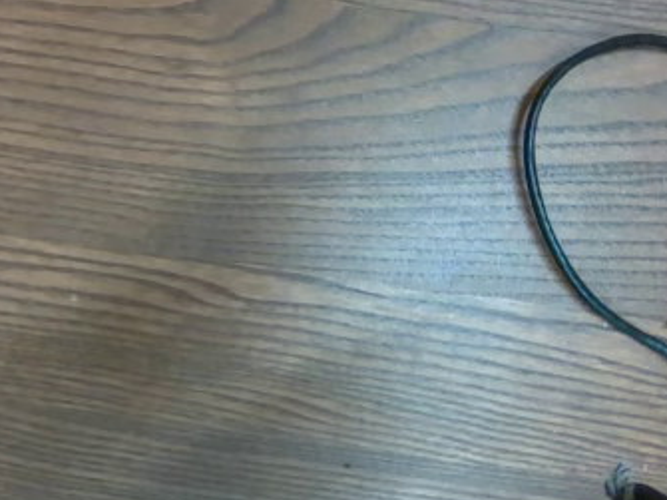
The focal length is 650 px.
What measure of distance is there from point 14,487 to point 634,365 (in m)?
0.28

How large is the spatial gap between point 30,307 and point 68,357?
0.03m

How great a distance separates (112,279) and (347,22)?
153mm

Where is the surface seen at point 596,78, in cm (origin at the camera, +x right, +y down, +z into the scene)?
(11.5, -7.5, 29.3)

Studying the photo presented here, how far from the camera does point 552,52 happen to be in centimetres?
29.3

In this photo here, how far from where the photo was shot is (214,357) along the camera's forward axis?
0.915ft

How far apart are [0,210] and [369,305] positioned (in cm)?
16.8

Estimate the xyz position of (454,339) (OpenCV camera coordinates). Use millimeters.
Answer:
(52, 39, 283)

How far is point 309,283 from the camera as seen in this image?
28.2cm

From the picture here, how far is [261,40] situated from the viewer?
0.946 ft

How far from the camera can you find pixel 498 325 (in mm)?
284

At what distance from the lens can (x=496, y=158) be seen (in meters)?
0.29

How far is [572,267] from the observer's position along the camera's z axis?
0.938 feet

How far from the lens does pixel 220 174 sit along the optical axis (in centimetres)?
28.4

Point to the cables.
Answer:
(530,156)
